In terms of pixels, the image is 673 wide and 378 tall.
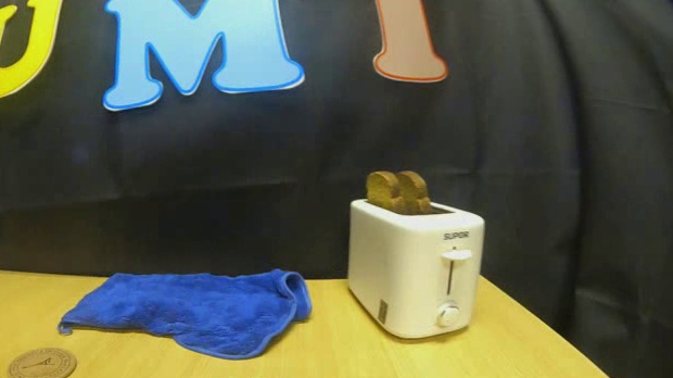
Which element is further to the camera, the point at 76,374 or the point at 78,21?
the point at 78,21

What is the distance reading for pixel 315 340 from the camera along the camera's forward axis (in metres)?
0.40

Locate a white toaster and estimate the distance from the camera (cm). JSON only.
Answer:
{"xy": [415, 267], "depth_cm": 38.6}

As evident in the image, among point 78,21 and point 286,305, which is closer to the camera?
point 286,305

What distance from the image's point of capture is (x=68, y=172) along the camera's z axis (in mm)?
540

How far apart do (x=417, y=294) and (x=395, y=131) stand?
370 mm

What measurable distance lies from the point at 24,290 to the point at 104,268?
0.609 ft

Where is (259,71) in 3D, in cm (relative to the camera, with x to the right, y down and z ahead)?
(-12.4, -24.7, 59.5)

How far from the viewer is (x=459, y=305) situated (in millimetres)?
395

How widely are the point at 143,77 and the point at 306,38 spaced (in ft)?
1.05

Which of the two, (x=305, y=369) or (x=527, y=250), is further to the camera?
(x=527, y=250)

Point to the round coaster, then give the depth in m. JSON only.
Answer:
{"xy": [40, 368], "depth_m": 0.229}

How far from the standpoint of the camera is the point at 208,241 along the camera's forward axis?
0.61 meters

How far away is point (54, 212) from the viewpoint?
21.15 inches

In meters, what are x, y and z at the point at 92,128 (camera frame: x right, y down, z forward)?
(-0.457, -0.154, 0.547)

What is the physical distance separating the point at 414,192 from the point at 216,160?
34.7 centimetres

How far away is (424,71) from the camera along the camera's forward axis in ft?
2.15

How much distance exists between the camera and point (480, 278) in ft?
2.00

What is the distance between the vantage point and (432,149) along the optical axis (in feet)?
2.19

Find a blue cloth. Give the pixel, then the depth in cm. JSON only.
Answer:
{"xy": [195, 309], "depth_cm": 42.0}
